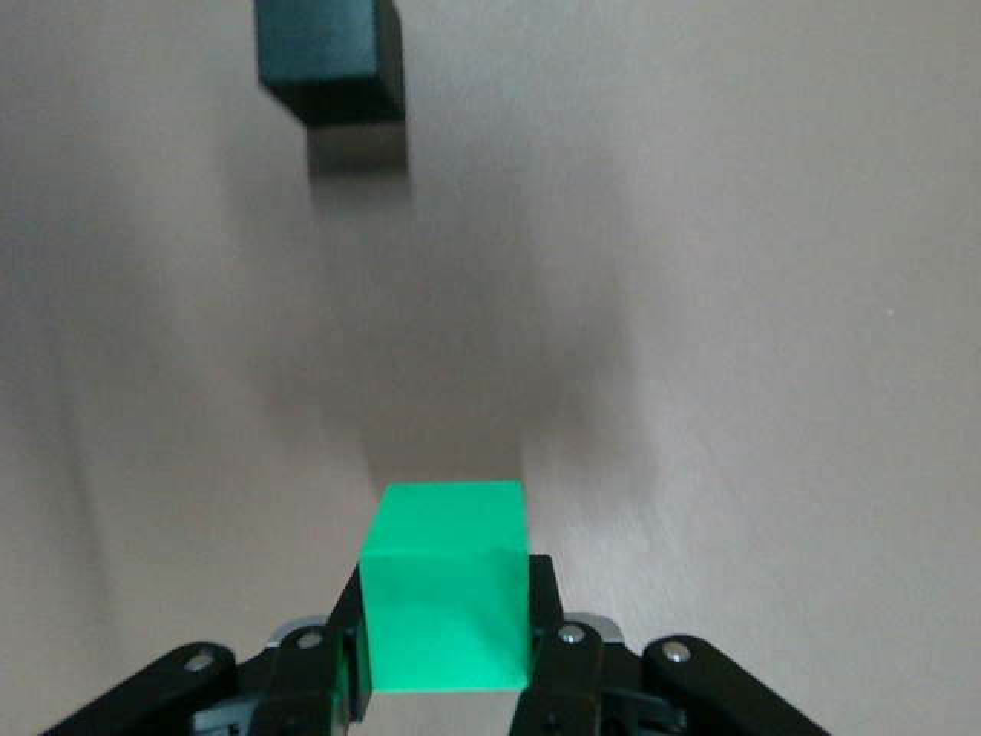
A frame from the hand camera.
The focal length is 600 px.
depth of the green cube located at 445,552 Roughly 12.3 centimetres from the viewpoint.
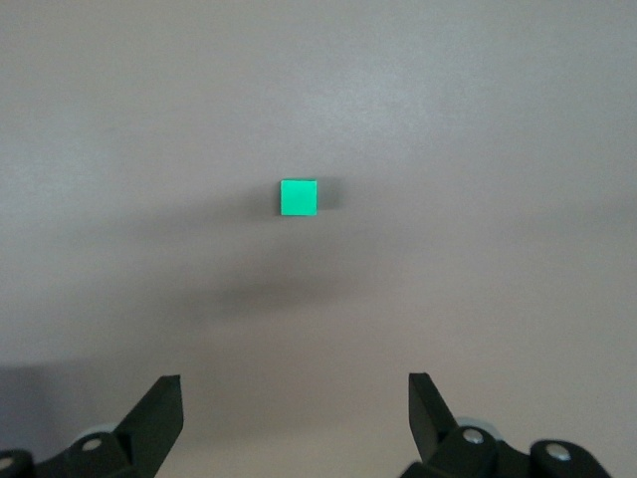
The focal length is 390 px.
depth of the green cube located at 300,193 Roughly 38.9 centimetres from the viewpoint.
